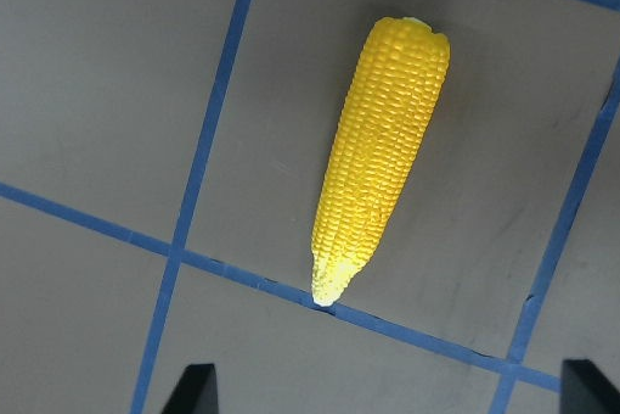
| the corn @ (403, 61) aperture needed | 0.05 m |
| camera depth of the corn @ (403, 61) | 0.31 m |
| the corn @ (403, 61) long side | 0.18 m |
